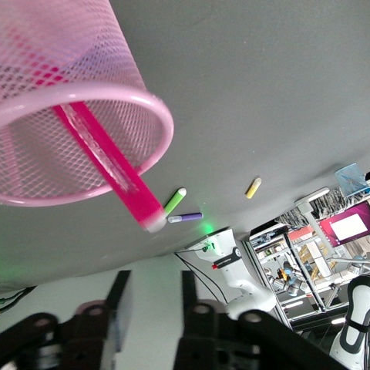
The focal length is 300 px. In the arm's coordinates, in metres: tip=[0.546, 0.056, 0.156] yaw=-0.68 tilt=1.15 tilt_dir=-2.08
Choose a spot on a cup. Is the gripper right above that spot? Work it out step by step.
Cup: at (21, 69)
Where the gripper would land: (78, 81)
Gap right in the picture ≈ -0.010 m
Gap up in the picture ≈ 0.096 m
Picture right, in the arm's axes = (cos(yaw), sin(yaw)) = (cos(-0.68), sin(-0.68)) = (0.778, -0.629)
Picture up, in the arm's axes = (-sin(yaw), cos(yaw)) = (0.629, 0.778)
Move = gap right × picture right + gap up × picture up = -0.010 × (0.778, -0.629) + 0.096 × (0.629, 0.778) = (0.053, 0.081) m
Goal = tip + move = (0.546, 0.056) + (0.053, 0.081) = (0.599, 0.137) m
Distance to move = √(0.053² + 0.081²) = 0.097 m
Lined up (within 0.02 m)? 0.097 ≥ 0.02, so no
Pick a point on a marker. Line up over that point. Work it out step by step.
Marker: at (108, 165)
Where the gripper would land: (78, 81)
Gap right in the picture ≈ 0.005 m
Gap up in the picture ≈ 0.062 m (measured parallel to the ground, though from here the point appears below the landing spot)
Picture right, in the arm's axes = (cos(yaw), sin(yaw)) = (cos(-0.68), sin(-0.68)) = (0.778, -0.629)
Picture up, in the arm's axes = (-sin(yaw), cos(yaw)) = (0.629, 0.778)
Move = gap right × picture right + gap up × picture up = 0.005 × (0.778, -0.629) + 0.062 × (0.629, 0.778) = (0.043, 0.045) m
Goal = tip + move = (0.546, 0.056) + (0.043, 0.045) = (0.589, 0.101) m
Distance to move = √(0.043² + 0.045²) = 0.062 m
Lined up to begin with (within 0.02 m)? 0.062 ≥ 0.02, so no
